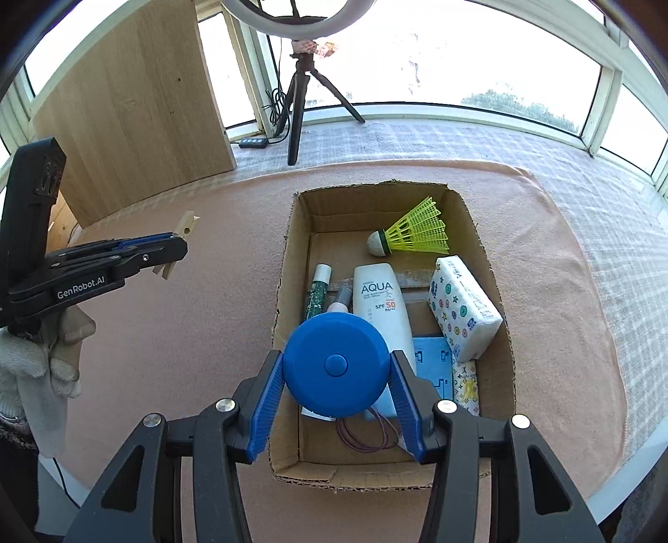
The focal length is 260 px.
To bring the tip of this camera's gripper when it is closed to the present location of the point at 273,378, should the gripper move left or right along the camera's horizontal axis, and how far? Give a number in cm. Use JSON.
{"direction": "left", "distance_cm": 2.6}

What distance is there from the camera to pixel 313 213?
0.275 metres

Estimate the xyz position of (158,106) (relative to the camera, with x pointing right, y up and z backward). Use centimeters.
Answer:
(-31.3, 32.4, -28.4)

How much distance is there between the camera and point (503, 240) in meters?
0.271

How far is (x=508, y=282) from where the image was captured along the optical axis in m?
0.244

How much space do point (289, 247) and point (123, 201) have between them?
1.722 feet

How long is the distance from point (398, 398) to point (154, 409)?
0.281 metres

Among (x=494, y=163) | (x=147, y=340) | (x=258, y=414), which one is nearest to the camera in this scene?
(x=258, y=414)

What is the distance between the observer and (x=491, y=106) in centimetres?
41.3

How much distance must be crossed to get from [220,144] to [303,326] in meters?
0.416

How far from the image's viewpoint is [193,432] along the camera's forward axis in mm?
66

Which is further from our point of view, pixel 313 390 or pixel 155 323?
pixel 155 323

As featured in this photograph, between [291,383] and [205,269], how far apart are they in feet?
0.836

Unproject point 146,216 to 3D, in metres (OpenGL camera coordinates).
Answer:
(-0.372, 0.144, -0.394)

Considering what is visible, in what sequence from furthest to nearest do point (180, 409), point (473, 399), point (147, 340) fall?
1. point (147, 340)
2. point (180, 409)
3. point (473, 399)

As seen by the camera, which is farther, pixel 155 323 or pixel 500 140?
pixel 500 140

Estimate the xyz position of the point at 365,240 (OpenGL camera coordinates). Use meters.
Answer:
(0.033, 0.055, -0.285)

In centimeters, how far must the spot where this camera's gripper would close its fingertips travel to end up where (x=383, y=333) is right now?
8.1

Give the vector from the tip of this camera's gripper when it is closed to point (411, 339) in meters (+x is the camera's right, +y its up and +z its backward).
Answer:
(0.061, -0.004, -0.072)

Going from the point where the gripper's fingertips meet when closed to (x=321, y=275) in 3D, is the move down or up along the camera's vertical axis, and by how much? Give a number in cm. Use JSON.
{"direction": "up", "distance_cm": 5.1}

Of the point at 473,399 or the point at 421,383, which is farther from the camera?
the point at 473,399

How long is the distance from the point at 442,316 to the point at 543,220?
264 millimetres

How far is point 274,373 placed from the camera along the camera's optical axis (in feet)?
0.325

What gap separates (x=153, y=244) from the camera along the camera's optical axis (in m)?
0.142

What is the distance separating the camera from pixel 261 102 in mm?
383

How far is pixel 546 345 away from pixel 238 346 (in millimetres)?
330

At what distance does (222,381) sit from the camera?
23.1 centimetres
